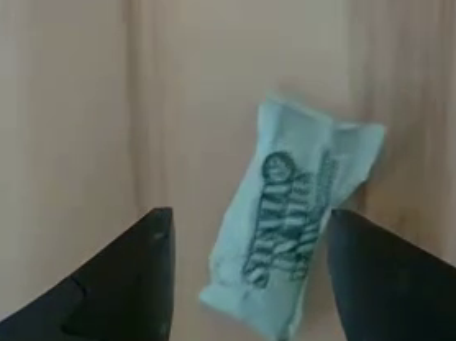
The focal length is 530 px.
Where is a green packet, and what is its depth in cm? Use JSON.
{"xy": [315, 150], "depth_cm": 13.1}
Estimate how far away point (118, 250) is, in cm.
8.5
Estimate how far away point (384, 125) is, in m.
0.13
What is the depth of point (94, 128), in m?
0.14
